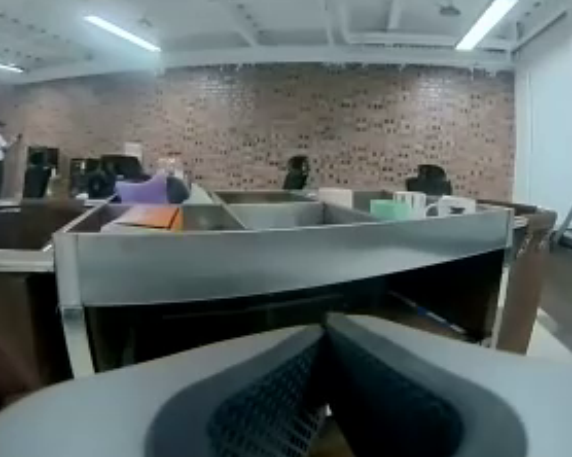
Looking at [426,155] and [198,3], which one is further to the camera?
[426,155]

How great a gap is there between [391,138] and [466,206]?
3.295 m

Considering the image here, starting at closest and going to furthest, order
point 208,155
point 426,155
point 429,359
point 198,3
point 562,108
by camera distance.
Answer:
point 429,359, point 562,108, point 198,3, point 426,155, point 208,155

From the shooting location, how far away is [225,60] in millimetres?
3662

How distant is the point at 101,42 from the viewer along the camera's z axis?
3.669m

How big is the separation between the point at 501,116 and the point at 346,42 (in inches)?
86.49

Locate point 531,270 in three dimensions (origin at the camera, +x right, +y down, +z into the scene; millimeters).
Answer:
(646, 139, 691)

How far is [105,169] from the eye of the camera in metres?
2.171

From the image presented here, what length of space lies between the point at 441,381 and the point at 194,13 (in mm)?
4051

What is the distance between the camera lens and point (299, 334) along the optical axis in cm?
10.5

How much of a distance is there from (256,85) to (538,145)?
3.514 m

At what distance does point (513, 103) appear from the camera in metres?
3.120

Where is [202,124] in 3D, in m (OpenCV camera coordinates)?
(-1.123, -1.340, 3.899)

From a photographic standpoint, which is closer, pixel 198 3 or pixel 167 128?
pixel 198 3

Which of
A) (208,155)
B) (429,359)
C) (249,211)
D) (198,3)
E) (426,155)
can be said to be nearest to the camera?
(429,359)

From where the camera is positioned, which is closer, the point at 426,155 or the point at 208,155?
the point at 426,155

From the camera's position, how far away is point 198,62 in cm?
372.3

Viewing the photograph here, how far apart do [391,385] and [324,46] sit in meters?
4.073

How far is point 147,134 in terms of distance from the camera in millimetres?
4042

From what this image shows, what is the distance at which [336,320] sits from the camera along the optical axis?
10.8cm

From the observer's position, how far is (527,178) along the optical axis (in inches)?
118.93

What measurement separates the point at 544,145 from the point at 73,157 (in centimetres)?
636.5

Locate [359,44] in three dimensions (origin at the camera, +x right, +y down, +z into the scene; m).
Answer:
(0.872, -2.247, 3.291)
